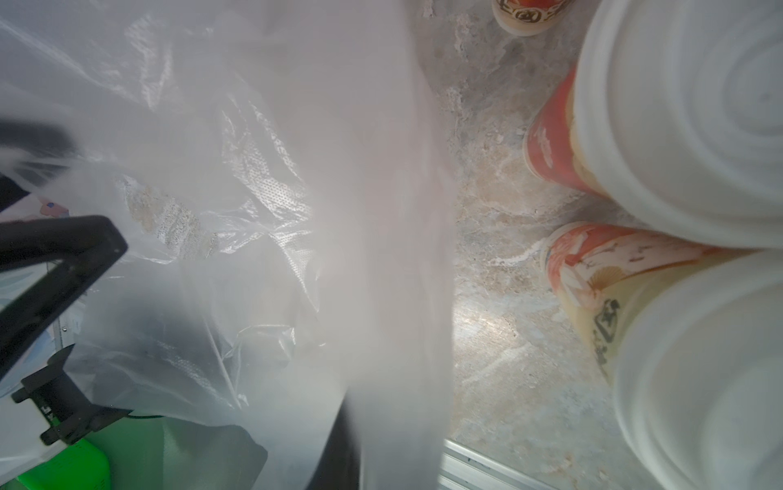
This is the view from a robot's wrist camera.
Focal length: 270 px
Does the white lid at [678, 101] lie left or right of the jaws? right
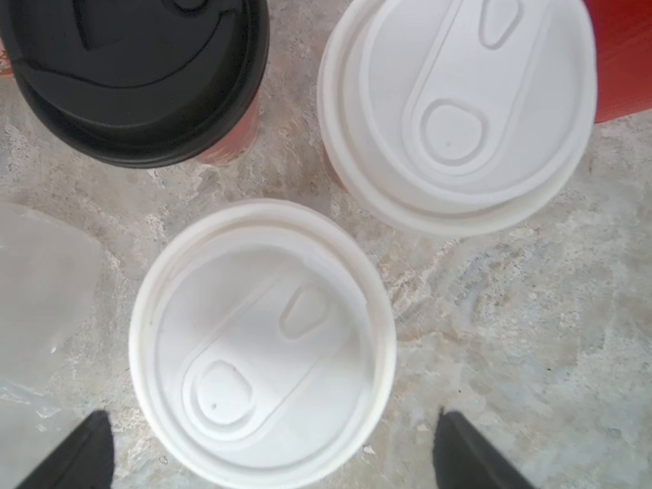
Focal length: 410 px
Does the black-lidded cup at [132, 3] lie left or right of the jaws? left
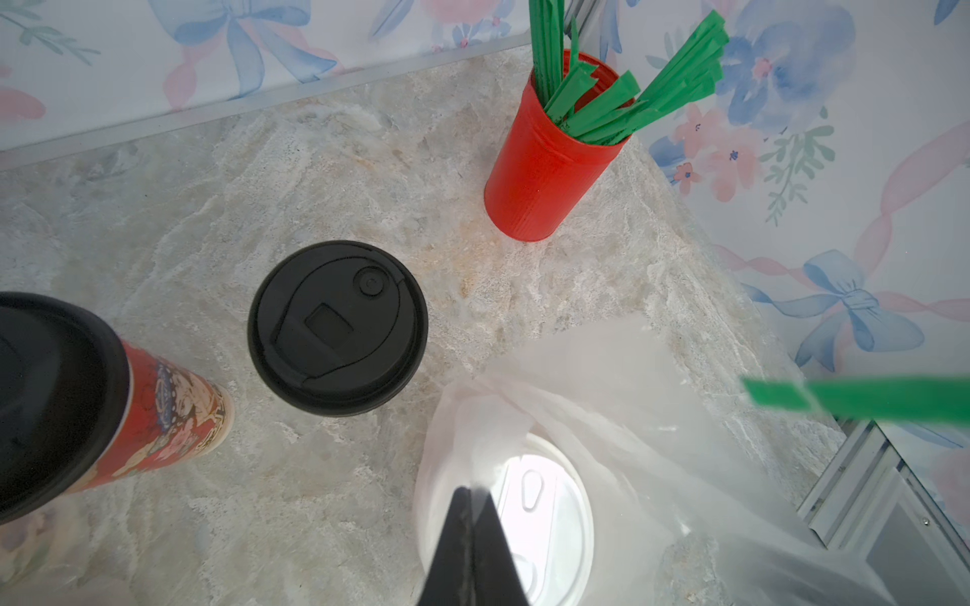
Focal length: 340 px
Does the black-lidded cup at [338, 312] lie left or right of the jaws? left
